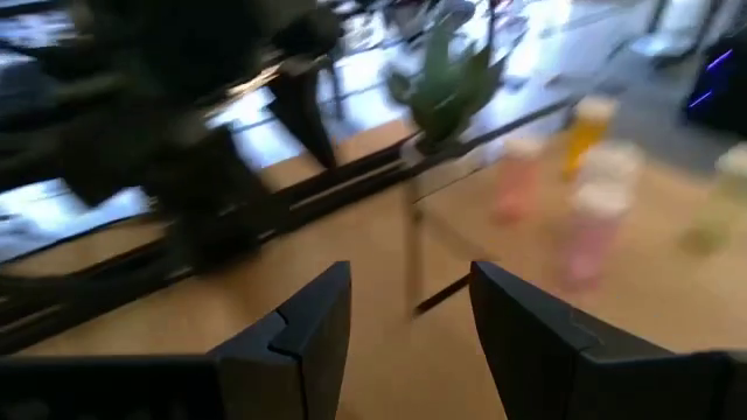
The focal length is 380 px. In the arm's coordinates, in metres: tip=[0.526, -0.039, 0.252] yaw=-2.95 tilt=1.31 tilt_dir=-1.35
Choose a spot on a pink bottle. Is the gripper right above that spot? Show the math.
Pink bottle: pixel (519, 163)
Going straight down, the gripper lands: below the picture
Offset right in the picture ≈ 0.077 m
Offset up in the picture ≈ 0.143 m
Picture right, in the arm's axes = (cos(yaw), sin(yaw)) = (cos(-2.95), sin(-2.95)) = (-0.982, -0.190)
Picture up, in the arm's axes = (-sin(yaw), cos(yaw)) = (0.190, -0.982)
Move = offset right * picture right + offset up * picture up = 0.077 * (-0.982, -0.190) + 0.143 * (0.190, -0.982) = (-0.048, -0.155) m
Goal = tip + move = (0.526, -0.039) + (-0.048, -0.155) = (0.478, -0.194) m
Length of the move = sqrt((-0.048)^2 + (-0.155)^2) = 0.162 m
Lined up (within 0.02 m)? 0.162 >= 0.02, so no
